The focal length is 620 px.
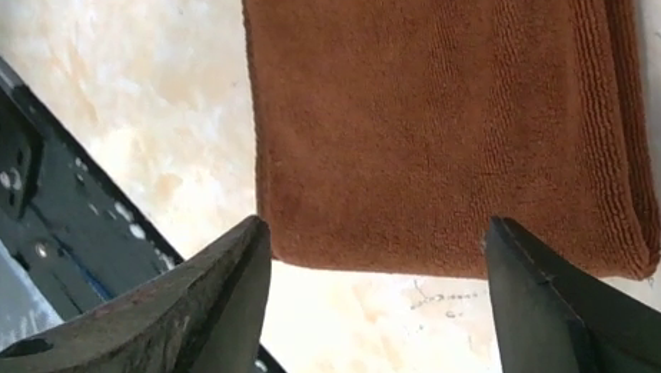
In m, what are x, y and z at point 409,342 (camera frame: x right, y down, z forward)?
(0.034, 0.064, 0.259)

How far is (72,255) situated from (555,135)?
328 millimetres

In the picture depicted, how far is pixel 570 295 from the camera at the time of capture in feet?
0.303

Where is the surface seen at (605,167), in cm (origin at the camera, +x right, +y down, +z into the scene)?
(8.2, -0.5, 17.7)

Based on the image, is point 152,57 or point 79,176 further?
point 79,176

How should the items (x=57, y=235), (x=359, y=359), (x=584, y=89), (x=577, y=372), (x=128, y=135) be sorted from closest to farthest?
(x=577, y=372)
(x=584, y=89)
(x=359, y=359)
(x=128, y=135)
(x=57, y=235)

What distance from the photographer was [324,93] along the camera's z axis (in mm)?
242

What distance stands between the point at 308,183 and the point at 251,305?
12.7 cm

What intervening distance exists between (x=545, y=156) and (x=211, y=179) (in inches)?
7.08

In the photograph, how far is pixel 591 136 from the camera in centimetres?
17.9

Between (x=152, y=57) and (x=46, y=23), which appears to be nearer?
(x=152, y=57)

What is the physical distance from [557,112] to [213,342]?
13.1 cm

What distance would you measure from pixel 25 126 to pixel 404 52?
0.295 metres

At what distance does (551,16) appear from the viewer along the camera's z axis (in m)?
0.181

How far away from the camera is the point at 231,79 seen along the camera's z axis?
29.2 cm

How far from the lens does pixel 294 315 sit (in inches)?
11.82

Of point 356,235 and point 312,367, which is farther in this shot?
point 312,367

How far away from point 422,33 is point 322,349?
15.6 cm

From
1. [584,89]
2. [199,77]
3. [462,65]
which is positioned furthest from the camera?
[199,77]

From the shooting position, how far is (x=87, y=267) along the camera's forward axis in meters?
0.406

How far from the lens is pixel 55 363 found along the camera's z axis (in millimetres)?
69

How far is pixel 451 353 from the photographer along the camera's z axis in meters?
0.246

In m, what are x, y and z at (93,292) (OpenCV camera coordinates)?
(-0.142, 0.064, 0.399)
